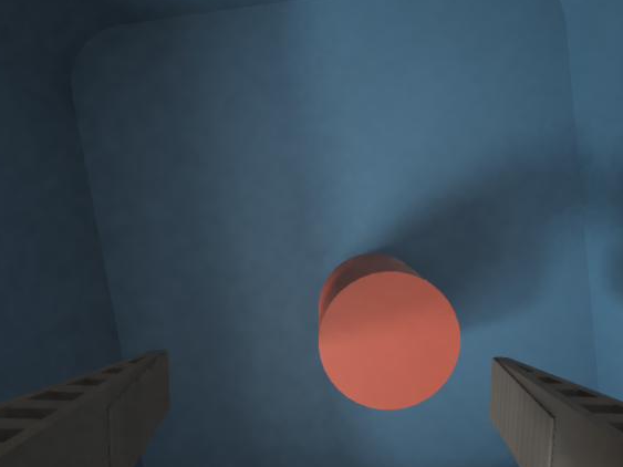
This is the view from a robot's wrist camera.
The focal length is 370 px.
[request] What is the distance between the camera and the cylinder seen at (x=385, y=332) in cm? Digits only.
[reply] 12.0
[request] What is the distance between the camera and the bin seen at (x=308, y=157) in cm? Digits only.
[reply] 15.3
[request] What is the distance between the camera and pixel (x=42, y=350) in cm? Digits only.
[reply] 12.1
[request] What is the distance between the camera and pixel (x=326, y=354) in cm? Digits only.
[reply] 12.1
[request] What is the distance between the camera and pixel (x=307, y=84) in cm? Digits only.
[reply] 15.0
